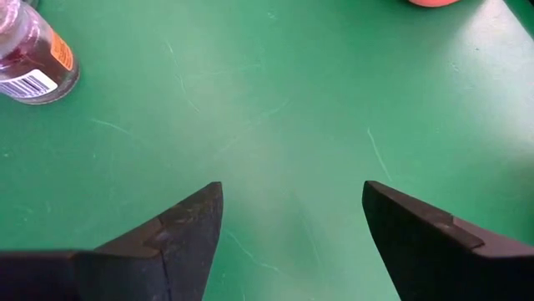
The gap from the gripper tips to the tiny jar located at <34, 54> is around 5.4 inches.
